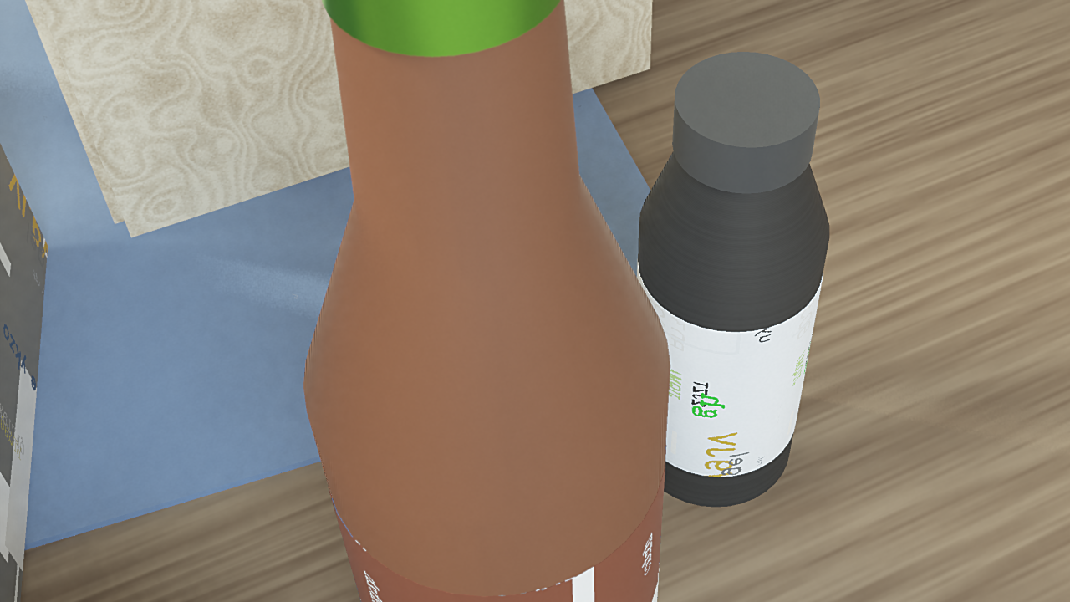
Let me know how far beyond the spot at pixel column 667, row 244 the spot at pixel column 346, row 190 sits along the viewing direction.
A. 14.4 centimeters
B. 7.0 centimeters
A.
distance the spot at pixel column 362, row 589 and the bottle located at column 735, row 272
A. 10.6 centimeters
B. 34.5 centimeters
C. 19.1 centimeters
A.
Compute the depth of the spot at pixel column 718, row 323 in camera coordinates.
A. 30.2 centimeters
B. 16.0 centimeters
A.
